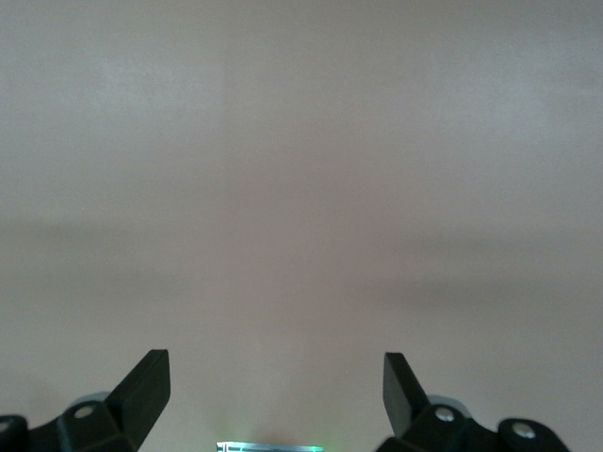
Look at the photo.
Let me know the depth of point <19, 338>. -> Approx. 62.6cm
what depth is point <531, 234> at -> Approx. 56.7cm
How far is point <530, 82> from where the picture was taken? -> Approx. 51.6cm
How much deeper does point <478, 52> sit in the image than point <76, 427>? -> Approx. 40.6cm
